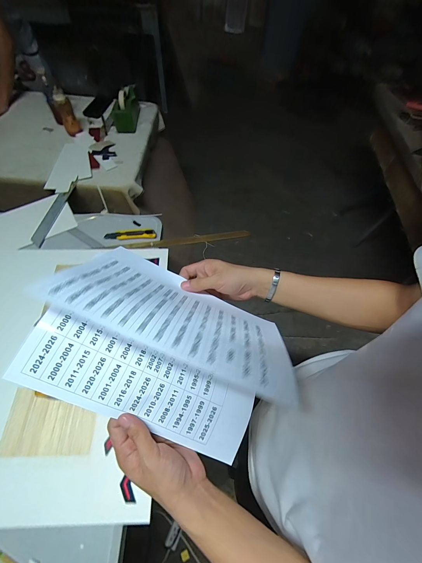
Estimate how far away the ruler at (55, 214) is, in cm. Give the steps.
Edge pixels: (73, 181), (34, 246)
True size ≈ 25.9 cm
Size in pixels = √((73 - 34)² + (246 - 181)²) = 76 px
Focal length ≈ 260 px
Distance = focal length × true size / size in pixels = 260 × 25.9 / 76 = 88.6 cm
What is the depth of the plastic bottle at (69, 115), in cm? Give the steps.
Edge pixels: (54, 87), (76, 135)
True size ≈ 21.2 cm
Size in pixels = √((76 - 54)² + (135 - 87)²) = 53 px
Distance = focal length × true size / size in pixels = 260 × 21.2 / 53 = 104.0 cm
